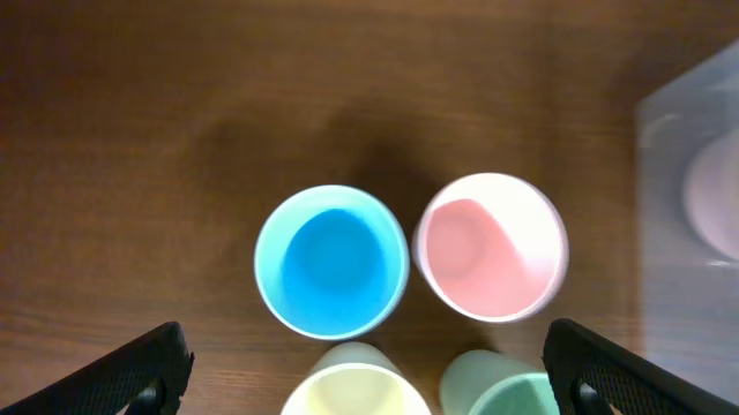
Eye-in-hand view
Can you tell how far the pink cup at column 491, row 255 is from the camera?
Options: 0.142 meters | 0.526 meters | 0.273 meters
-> 0.273 meters
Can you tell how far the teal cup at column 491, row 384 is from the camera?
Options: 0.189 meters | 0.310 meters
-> 0.189 meters
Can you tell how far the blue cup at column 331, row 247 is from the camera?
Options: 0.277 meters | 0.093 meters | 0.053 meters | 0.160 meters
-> 0.277 meters
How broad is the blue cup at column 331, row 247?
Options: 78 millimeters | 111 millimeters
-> 78 millimeters
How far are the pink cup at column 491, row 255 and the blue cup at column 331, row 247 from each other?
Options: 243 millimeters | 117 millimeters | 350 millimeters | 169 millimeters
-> 117 millimeters
